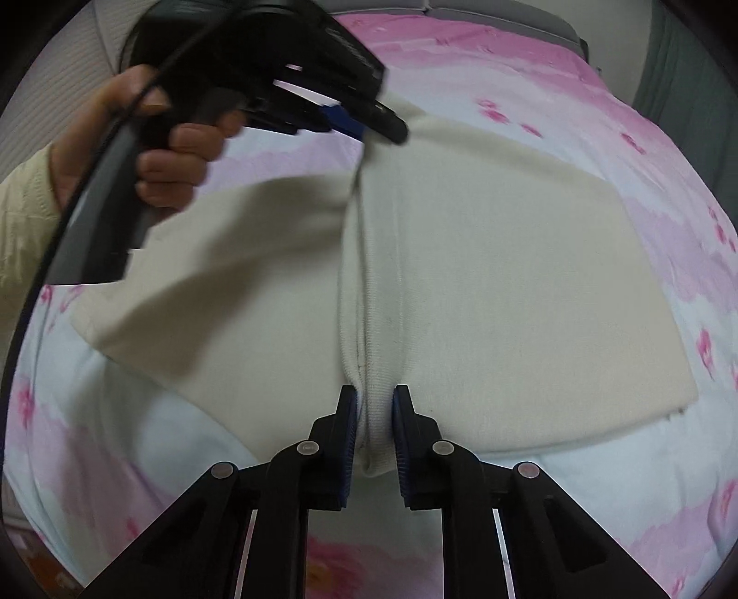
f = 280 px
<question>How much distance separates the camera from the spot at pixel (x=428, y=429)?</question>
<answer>Around 9.2 cm.</answer>
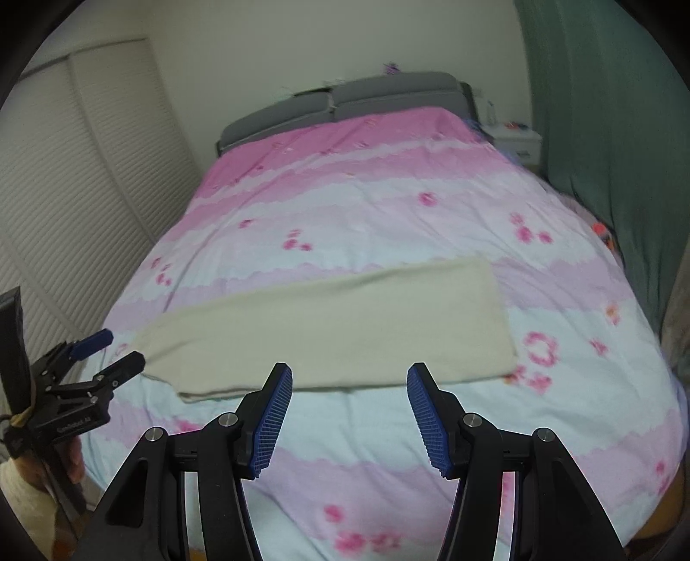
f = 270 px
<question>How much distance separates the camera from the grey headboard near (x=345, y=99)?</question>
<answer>Around 142.3 cm.</answer>
